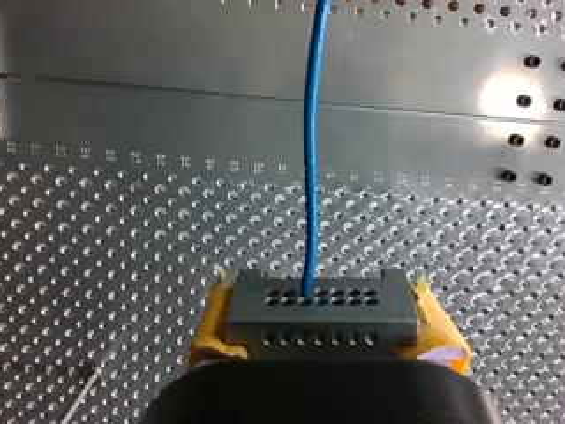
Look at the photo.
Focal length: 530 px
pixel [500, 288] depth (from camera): 46.1 centimeters
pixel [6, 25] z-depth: 41.9 centimeters
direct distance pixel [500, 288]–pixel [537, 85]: 17.5 centimeters
